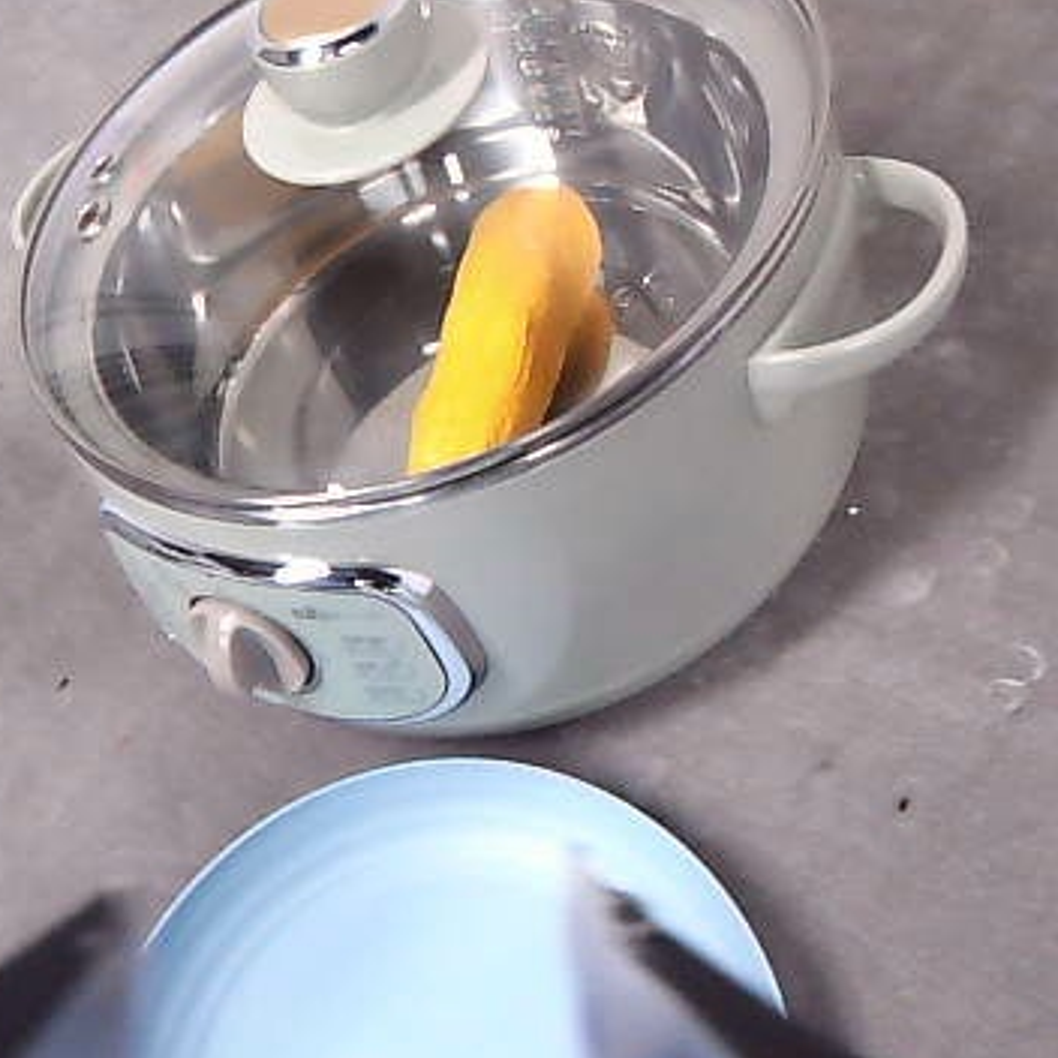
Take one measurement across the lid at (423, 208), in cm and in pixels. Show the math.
Physical span ≈ 23.8 cm
Edge pixels: (22, 329), (825, 89)
Apparent span = sqrt((825 - 22)^2 + (329 - 89)^2) = 838 px
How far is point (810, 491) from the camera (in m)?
0.38
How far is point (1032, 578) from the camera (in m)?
0.40
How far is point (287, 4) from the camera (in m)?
0.35
